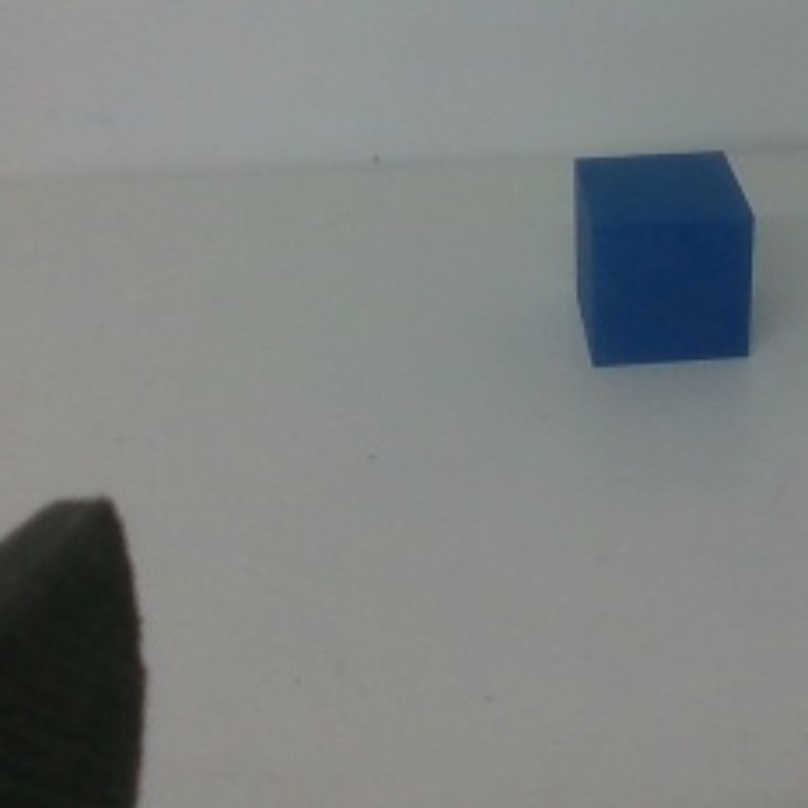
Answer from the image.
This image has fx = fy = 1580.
Question: To push the blue cube at (662, 257) off the nearer of the photo's left and right edges, which side of it do I poke, right or left?
Answer: left

Question: If the photo were mistakenly rotated 180 degrees and then flipped top-to-bottom, which side of centre would the blue cube at (662, 257) be on, left or right?
Answer: left

